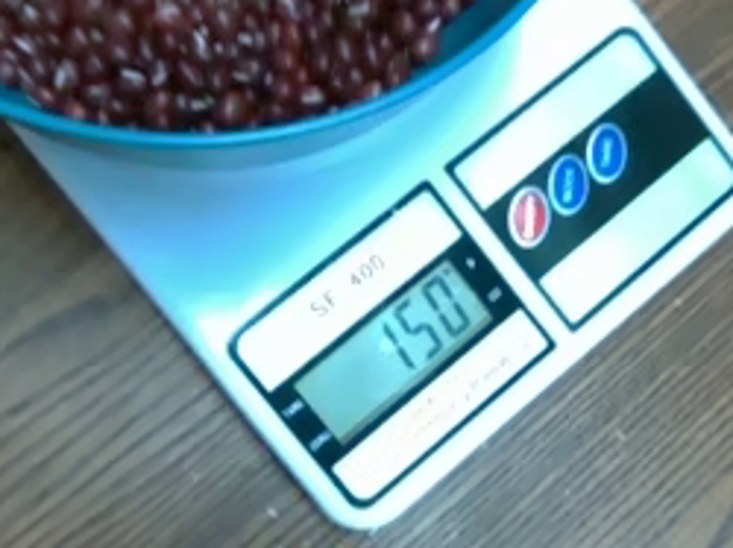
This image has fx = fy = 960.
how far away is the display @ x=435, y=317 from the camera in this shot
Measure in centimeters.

24.9 centimeters.

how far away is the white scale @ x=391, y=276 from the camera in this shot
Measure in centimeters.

24.6 centimeters.

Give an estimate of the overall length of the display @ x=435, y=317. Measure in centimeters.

5.1 centimeters.

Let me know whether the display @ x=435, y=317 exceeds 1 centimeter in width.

Yes.

